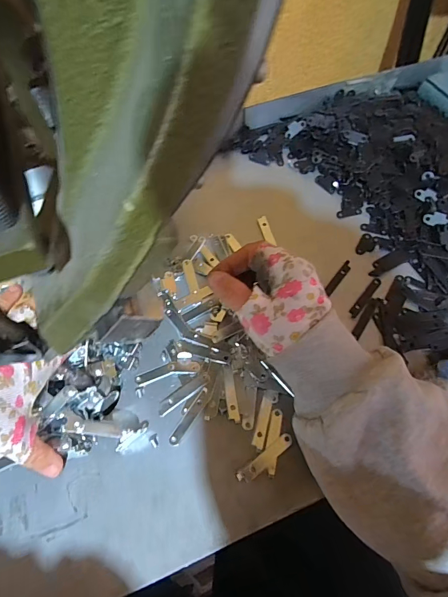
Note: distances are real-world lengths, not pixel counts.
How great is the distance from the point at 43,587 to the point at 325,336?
0.880 feet

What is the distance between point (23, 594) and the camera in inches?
10.21

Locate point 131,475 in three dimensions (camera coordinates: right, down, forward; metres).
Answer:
(-0.075, 0.143, 0.297)

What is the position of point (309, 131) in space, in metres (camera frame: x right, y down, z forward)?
(0.106, -0.208, 0.457)

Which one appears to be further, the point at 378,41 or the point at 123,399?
the point at 378,41

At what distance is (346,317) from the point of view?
1.171 feet

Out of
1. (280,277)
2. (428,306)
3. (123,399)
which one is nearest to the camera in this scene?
(280,277)

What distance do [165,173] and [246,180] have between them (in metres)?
0.360

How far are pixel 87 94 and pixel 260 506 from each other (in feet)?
0.956

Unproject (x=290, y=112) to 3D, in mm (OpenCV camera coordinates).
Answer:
(84, -235, 464)

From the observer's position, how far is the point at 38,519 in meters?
0.283

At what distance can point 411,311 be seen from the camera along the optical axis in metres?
0.358

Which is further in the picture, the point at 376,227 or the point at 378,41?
the point at 378,41

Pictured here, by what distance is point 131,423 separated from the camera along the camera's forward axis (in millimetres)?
314

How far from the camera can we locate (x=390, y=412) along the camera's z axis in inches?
9.32

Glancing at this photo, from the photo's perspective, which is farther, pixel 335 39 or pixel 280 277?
pixel 335 39

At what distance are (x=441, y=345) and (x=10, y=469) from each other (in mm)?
387

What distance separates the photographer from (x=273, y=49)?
131.8 cm

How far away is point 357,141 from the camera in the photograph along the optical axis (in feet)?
1.462

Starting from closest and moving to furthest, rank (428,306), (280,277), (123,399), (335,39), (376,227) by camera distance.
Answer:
1. (280,277)
2. (123,399)
3. (428,306)
4. (376,227)
5. (335,39)

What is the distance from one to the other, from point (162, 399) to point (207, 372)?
0.046 m

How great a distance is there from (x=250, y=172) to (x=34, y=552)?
41.9 centimetres

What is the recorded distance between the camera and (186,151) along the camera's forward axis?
95 mm
